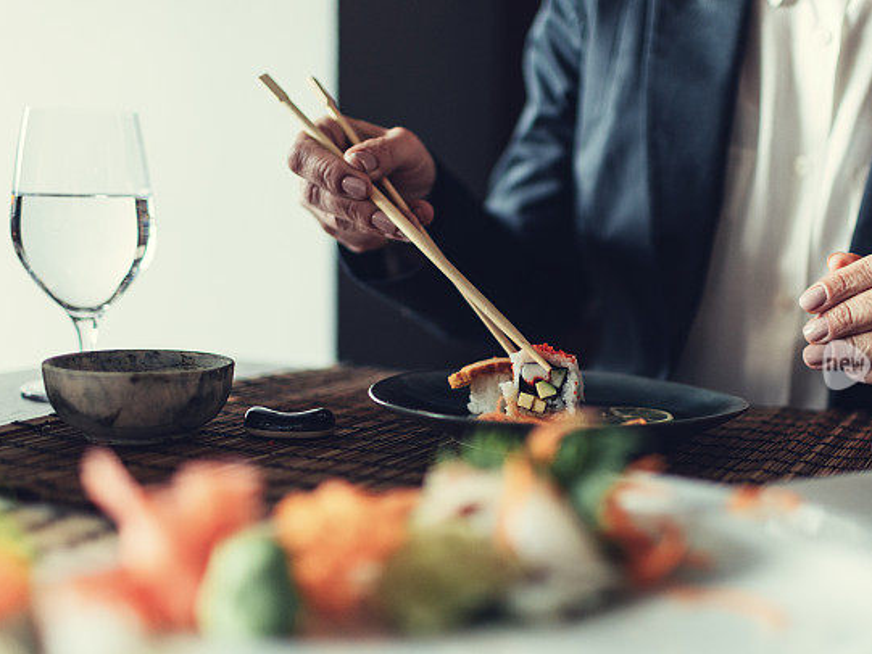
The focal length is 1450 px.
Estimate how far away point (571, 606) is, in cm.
60.2
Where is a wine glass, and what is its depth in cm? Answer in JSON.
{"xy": [79, 211], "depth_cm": 90.7}
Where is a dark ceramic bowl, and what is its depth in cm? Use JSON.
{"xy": [137, 392], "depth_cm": 81.8}
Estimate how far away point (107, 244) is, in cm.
91.7
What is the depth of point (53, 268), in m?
0.91
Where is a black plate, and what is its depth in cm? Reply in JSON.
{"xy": [598, 390], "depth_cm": 101.6}
